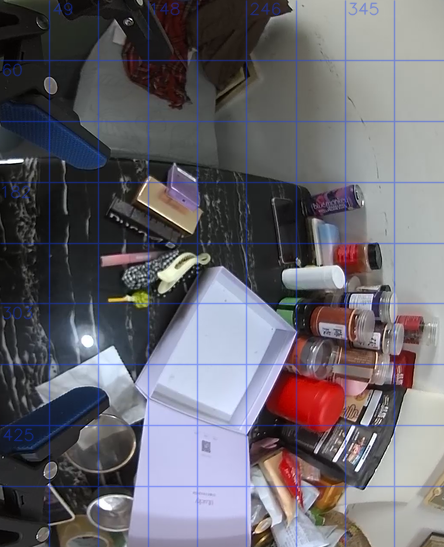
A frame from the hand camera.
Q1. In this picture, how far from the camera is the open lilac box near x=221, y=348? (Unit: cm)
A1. 45.3

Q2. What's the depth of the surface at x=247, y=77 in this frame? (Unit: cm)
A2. 74.8

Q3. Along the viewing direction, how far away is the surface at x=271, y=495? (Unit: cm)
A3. 39.0

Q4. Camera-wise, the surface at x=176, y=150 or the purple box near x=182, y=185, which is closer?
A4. purple box near x=182, y=185

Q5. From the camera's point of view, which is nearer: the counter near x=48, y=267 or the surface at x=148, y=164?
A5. counter near x=48, y=267

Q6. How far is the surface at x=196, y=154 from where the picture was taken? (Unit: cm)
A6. 78.1

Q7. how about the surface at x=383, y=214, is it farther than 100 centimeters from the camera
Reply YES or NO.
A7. NO

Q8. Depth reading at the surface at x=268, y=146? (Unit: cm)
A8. 75.5

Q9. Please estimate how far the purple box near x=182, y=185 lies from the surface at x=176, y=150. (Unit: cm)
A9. 45.0

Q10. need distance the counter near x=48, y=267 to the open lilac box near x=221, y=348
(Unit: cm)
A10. 31.0

